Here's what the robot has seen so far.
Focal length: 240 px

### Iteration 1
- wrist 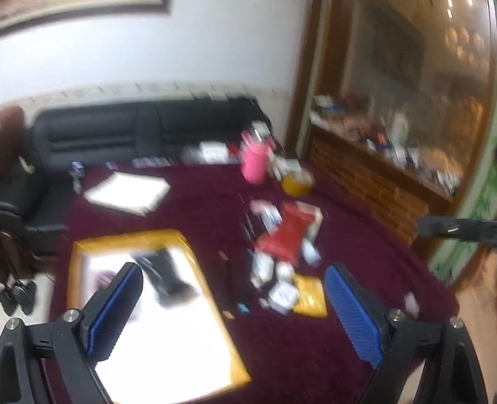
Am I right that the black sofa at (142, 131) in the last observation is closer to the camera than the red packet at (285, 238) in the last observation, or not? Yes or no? No

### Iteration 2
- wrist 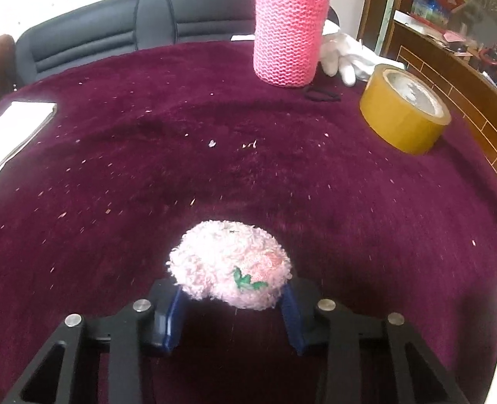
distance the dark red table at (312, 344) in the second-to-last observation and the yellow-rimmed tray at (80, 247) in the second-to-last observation 460 millimeters
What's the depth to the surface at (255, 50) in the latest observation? 240 millimeters
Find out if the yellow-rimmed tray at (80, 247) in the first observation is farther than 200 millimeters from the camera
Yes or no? Yes
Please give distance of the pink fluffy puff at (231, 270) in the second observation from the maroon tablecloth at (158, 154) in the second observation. 123 millimeters
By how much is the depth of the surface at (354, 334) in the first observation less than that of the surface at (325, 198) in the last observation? 88 millimeters
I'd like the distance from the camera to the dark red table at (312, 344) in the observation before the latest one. 342 millimeters
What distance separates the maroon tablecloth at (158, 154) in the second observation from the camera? 176 millimeters
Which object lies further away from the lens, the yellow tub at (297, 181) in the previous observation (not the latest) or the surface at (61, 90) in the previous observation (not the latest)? The surface at (61, 90) in the previous observation (not the latest)
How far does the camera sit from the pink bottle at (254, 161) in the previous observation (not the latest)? 770 millimeters
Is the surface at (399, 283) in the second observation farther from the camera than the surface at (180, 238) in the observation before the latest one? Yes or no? No
